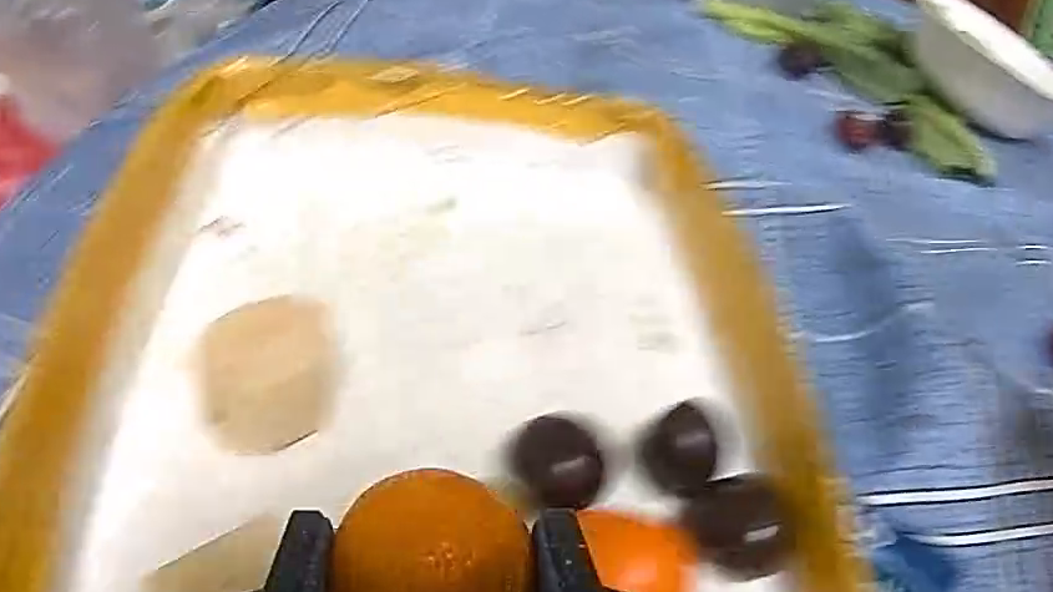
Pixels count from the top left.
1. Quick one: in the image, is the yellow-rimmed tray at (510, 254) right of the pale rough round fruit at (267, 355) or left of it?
right
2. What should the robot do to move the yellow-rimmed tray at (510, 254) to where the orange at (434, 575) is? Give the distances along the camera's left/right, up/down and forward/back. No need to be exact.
left by 28 millimeters / down by 62 millimeters / back by 172 millimeters
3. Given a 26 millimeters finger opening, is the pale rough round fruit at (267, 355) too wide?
yes
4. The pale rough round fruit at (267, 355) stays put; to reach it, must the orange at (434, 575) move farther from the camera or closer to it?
farther
